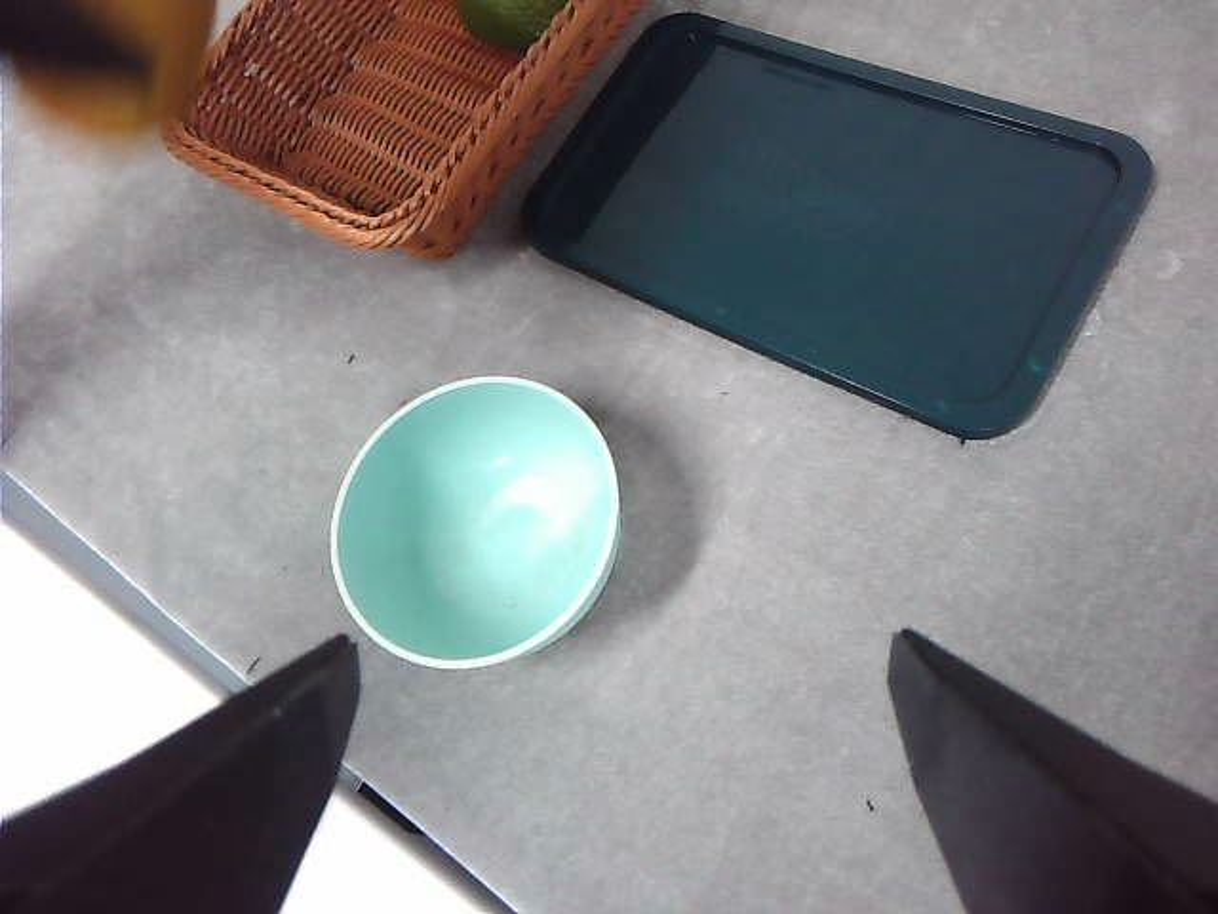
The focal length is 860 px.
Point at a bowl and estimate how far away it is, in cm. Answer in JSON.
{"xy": [476, 509], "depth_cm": 39.9}
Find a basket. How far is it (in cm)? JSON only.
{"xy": [362, 115], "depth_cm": 50.2}
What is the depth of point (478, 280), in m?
0.451
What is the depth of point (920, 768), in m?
0.111
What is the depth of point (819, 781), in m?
0.325
